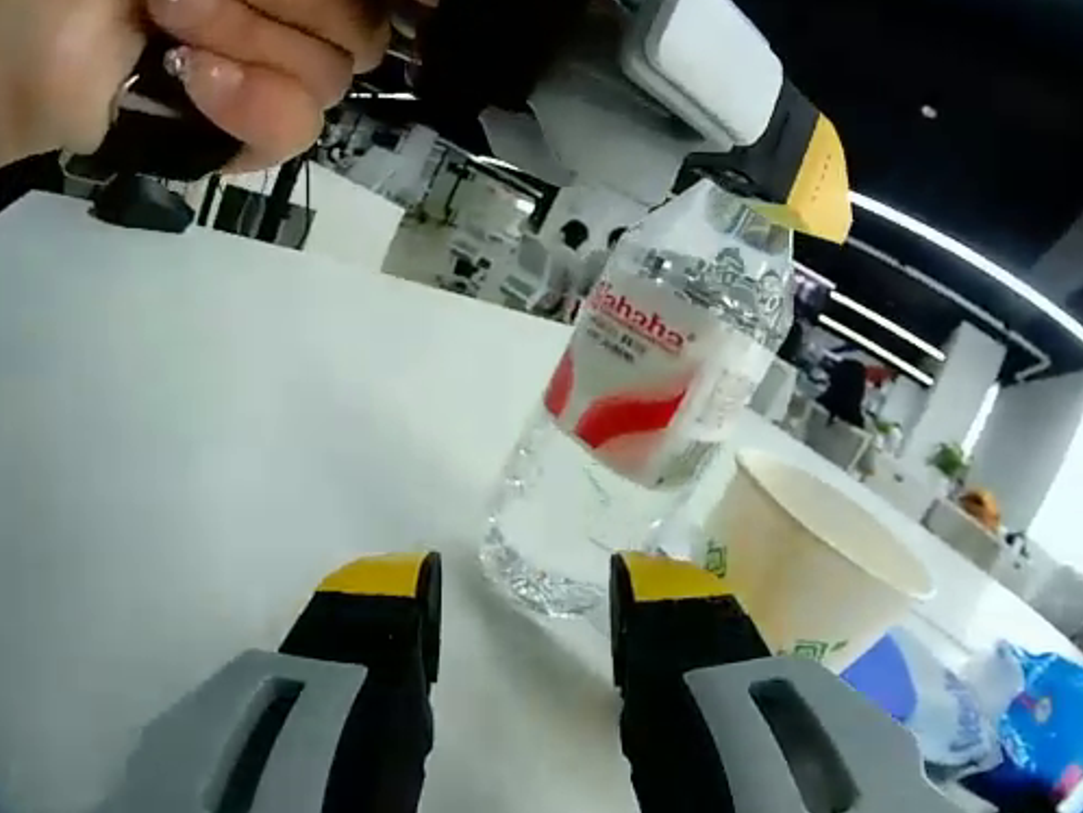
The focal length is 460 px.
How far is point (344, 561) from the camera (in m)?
0.128
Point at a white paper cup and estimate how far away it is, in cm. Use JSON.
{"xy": [818, 572], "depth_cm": 7.0}
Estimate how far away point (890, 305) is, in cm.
392.4
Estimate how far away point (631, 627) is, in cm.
7.5
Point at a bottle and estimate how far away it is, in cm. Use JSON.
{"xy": [683, 320], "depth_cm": 10.5}
